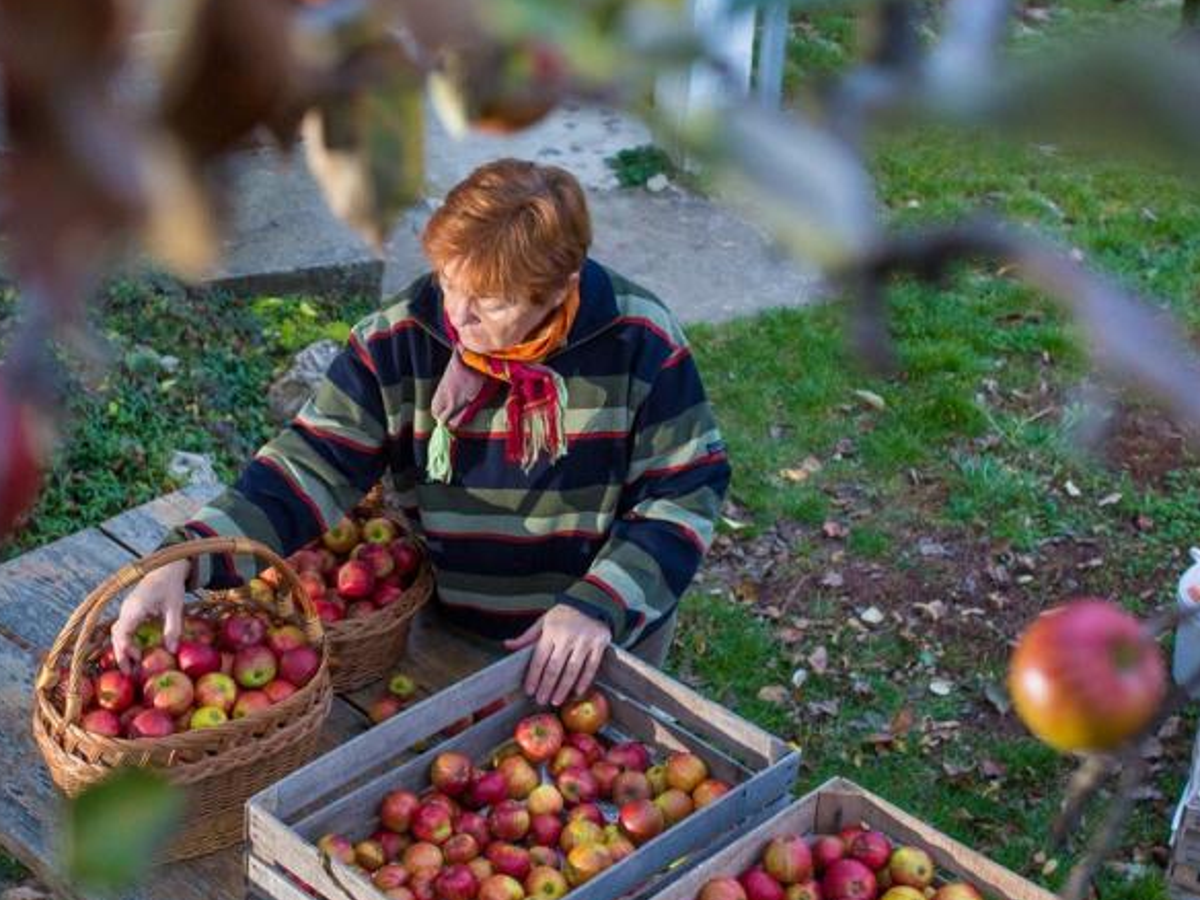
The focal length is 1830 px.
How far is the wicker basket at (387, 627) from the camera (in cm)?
288.1
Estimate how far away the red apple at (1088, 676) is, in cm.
93.4
